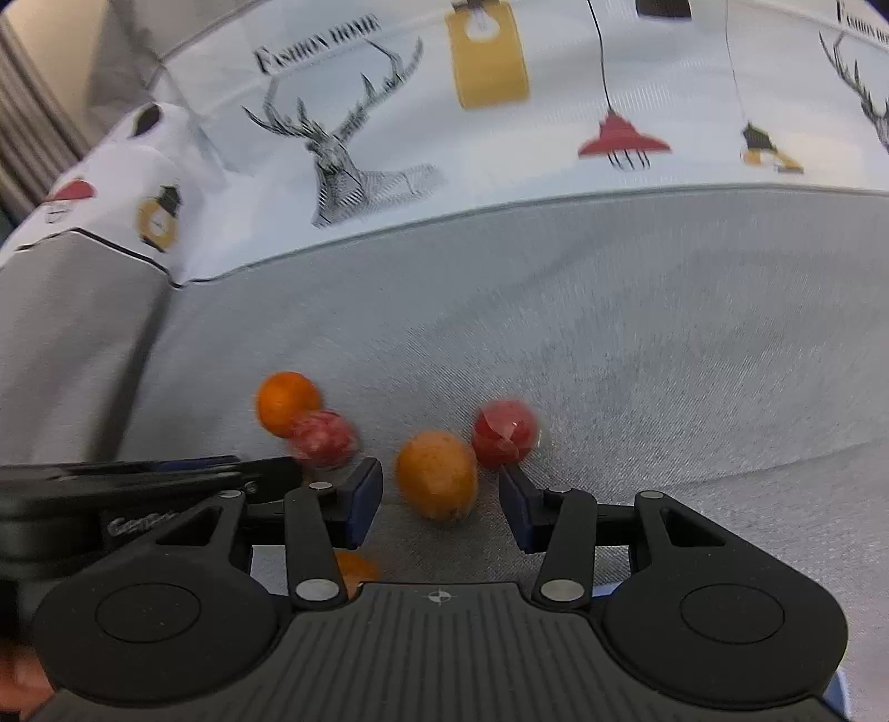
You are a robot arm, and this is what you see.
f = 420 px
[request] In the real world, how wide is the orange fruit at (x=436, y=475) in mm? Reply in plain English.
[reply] The breadth of the orange fruit at (x=436, y=475) is about 35 mm.
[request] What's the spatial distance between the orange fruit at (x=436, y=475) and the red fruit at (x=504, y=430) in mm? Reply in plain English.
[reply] Between the orange fruit at (x=436, y=475) and the red fruit at (x=504, y=430), the distance is 35 mm.
